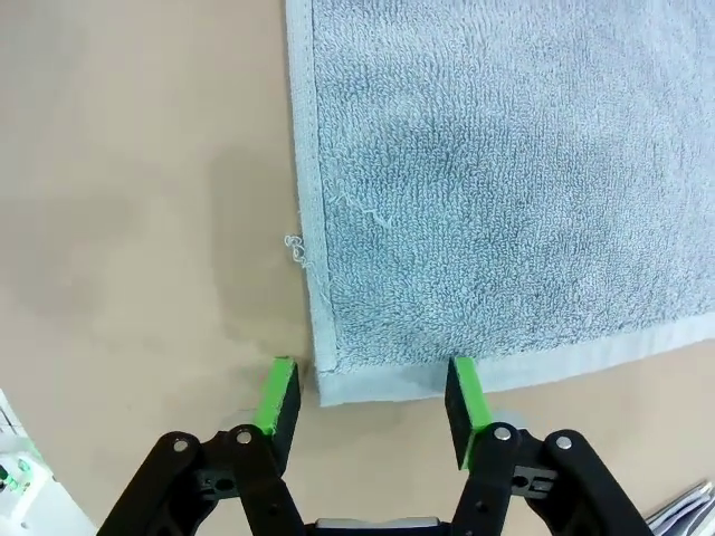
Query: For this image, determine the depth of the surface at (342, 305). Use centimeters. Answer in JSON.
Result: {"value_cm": 14}
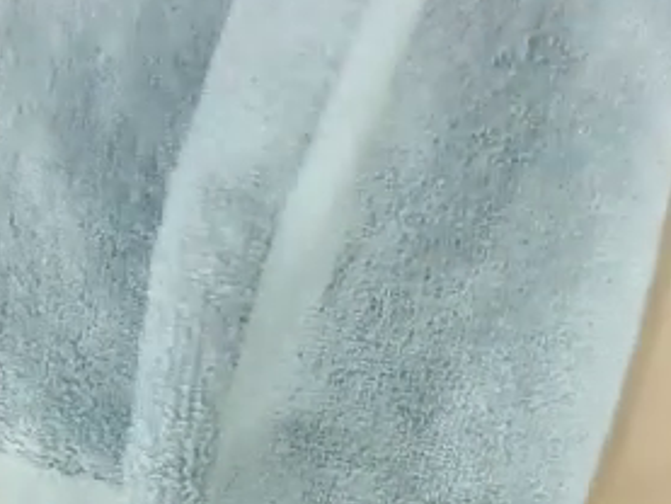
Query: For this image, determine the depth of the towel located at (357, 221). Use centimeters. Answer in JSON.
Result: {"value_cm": 20}
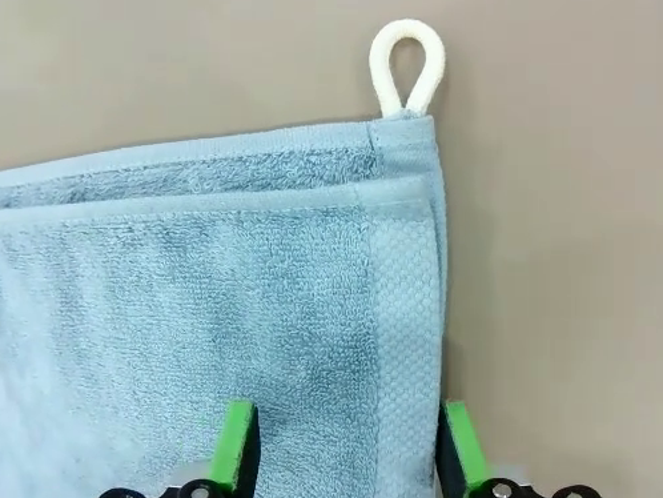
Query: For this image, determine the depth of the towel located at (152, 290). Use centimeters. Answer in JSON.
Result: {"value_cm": 16}
